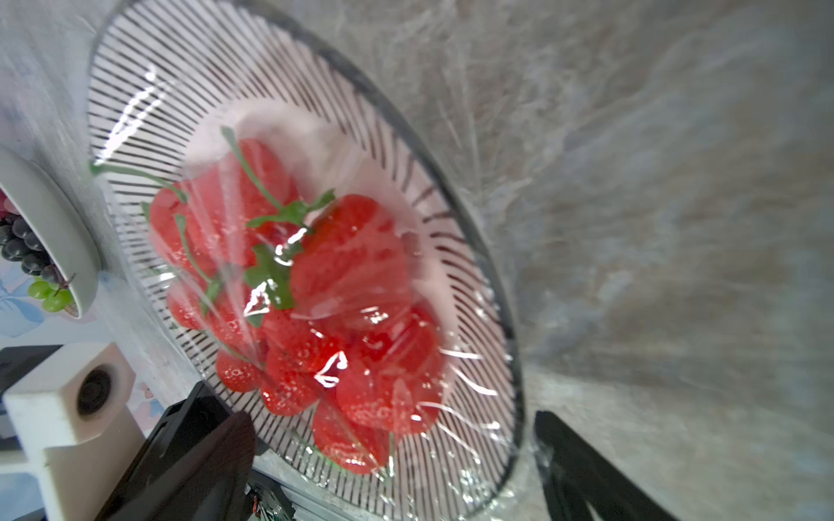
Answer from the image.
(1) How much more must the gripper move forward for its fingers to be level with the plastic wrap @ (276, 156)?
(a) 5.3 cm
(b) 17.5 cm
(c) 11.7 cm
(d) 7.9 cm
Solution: a
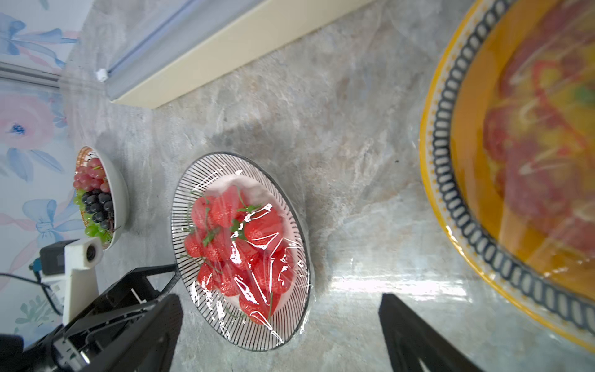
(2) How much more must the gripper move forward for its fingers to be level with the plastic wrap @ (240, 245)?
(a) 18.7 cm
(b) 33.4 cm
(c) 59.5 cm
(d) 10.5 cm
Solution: d
